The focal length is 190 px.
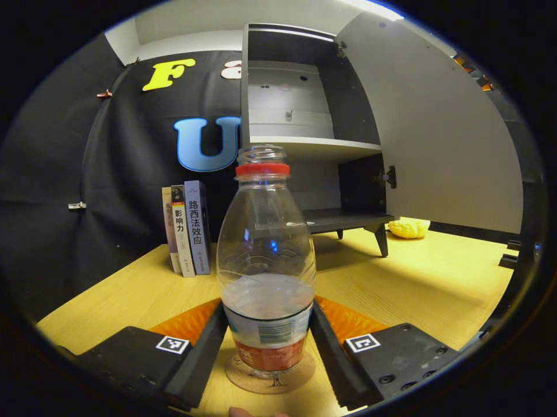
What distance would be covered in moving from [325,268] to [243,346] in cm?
36.3

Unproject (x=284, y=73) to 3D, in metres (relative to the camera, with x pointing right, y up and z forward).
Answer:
(0.040, 0.702, 0.638)

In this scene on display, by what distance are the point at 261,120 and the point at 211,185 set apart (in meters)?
0.370

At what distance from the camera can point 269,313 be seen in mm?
89

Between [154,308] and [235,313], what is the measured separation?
278mm

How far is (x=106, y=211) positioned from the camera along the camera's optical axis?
0.609 m

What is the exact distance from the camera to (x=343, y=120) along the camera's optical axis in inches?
23.42

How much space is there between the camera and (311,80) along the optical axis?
26.40 inches

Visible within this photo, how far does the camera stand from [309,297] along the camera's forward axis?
102mm

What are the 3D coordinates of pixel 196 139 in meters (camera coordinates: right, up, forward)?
(-0.357, 0.354, 0.717)

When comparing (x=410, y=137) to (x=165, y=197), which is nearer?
(x=410, y=137)

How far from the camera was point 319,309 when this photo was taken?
10.9 cm

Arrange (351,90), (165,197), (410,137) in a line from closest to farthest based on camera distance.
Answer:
(410,137) < (165,197) < (351,90)

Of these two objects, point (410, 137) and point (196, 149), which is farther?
point (196, 149)

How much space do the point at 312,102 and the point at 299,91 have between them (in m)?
0.082

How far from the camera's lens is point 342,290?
1.030 ft

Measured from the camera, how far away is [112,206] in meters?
0.621
